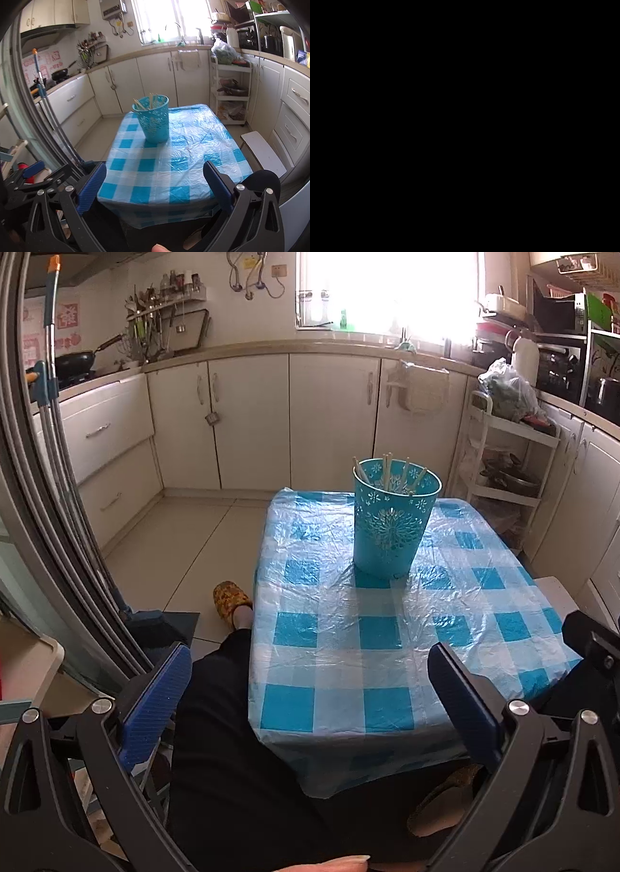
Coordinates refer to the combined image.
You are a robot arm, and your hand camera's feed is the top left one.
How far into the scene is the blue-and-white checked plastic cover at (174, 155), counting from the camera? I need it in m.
0.403
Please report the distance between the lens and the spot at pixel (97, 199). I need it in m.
0.296
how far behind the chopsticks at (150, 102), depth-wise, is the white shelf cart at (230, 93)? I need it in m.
0.389
